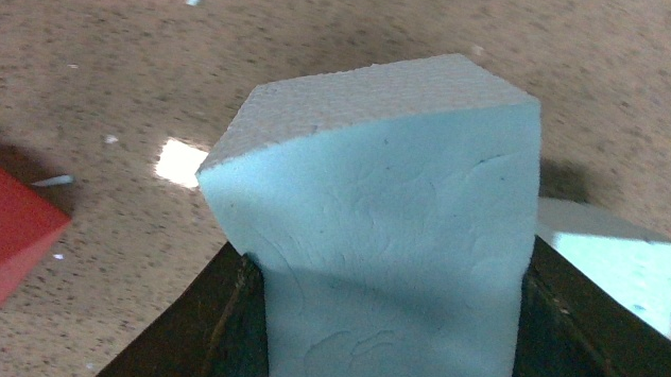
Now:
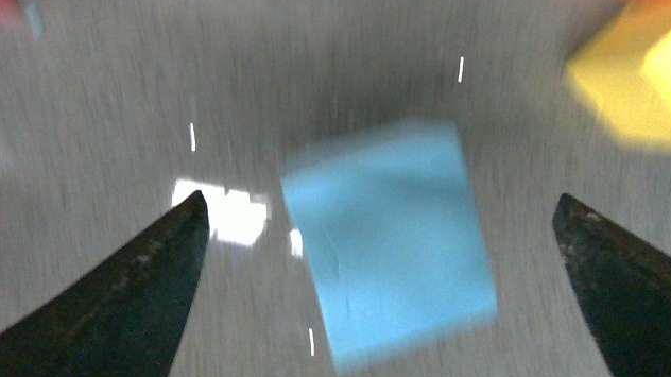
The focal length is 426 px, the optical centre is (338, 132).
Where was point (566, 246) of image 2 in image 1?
on the gripper
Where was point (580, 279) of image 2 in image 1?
on the gripper
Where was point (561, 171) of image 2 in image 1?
out of view
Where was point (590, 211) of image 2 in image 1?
on the gripper
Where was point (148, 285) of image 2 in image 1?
on the gripper
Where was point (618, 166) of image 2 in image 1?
out of view
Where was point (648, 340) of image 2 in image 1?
on the gripper
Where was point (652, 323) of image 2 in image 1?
on the gripper
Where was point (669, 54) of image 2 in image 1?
out of view
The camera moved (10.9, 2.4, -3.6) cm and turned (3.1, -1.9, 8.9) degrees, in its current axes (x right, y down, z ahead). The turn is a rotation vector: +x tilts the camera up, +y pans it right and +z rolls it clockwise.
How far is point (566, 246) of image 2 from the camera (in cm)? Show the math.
Match in image 1: it moves with the camera, so can't triangulate
Estimated depth ≈ 9.8 cm
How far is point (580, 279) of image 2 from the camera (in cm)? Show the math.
Match in image 1: it moves with the camera, so can't triangulate
Estimated depth ≈ 9.2 cm
